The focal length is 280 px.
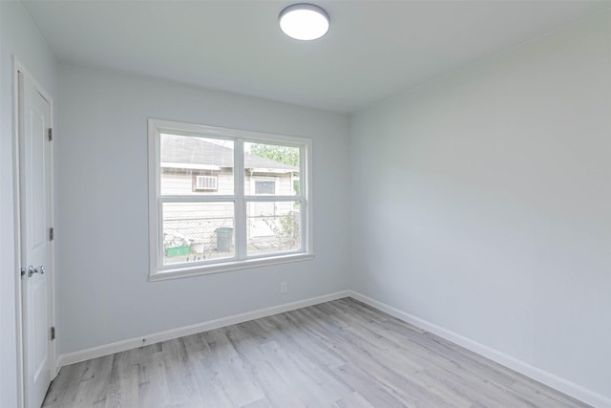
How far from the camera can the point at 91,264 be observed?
2.51 meters

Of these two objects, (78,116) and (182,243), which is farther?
(182,243)

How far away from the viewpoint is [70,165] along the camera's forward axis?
2.43m

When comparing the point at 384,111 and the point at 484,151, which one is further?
the point at 384,111

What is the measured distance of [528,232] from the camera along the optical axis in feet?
7.28

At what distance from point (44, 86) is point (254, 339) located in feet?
8.95

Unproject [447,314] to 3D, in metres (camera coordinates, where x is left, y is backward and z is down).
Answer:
(-1.40, -2.80, 1.09)

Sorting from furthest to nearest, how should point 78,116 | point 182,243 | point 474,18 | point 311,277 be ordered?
point 311,277 → point 182,243 → point 78,116 → point 474,18

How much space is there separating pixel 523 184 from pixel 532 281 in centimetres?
75

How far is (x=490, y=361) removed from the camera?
2.41 meters

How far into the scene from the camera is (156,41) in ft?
7.07

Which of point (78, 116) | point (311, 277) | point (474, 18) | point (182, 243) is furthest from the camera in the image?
point (311, 277)

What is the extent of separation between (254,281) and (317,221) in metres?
1.12

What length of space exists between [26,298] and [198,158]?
5.96 ft

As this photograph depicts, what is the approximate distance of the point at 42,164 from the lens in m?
2.05

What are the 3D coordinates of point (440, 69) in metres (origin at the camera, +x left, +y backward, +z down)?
(-1.26, -2.65, -1.26)

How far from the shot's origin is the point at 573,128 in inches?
78.2

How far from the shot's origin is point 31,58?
1852 mm

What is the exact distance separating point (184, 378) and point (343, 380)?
124cm

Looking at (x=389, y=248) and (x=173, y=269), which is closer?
(x=173, y=269)

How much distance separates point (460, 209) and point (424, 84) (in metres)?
1.36

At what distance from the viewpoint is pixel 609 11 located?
181cm

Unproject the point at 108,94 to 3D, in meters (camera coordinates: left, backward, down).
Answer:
(1.79, -2.57, -1.00)
